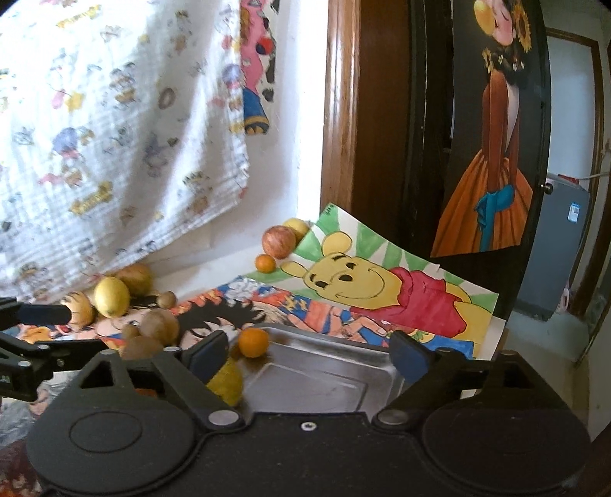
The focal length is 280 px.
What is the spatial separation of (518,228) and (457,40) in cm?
77.1

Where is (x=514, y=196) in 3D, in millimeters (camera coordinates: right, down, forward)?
(781, -207, 869)

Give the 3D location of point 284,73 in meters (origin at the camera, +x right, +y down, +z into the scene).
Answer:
(-0.044, -0.364, 0.522)

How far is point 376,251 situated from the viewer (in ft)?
1.79

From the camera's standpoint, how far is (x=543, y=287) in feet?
4.22

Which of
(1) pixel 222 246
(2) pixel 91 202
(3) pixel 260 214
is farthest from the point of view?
(3) pixel 260 214

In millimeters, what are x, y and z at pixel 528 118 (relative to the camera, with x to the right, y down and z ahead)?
(834, -506, 766)

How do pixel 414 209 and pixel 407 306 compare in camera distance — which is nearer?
pixel 407 306

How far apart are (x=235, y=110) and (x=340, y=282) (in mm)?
348

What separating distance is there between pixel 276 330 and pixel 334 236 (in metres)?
0.28

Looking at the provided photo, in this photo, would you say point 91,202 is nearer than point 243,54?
Yes

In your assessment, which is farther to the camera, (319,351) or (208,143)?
(208,143)

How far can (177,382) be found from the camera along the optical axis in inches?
2.60

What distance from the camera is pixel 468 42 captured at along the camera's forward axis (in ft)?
1.92

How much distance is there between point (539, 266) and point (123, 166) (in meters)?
1.87

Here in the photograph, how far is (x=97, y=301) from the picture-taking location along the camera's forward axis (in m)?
0.33

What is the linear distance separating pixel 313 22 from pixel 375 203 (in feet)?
1.43

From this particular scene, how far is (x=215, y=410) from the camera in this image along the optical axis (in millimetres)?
56

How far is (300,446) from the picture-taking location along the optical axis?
46 mm

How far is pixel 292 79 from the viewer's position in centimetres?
53.8

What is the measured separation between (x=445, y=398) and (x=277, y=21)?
653 millimetres

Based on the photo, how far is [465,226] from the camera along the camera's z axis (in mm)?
815

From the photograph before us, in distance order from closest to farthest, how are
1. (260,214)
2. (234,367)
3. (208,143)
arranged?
(234,367), (208,143), (260,214)
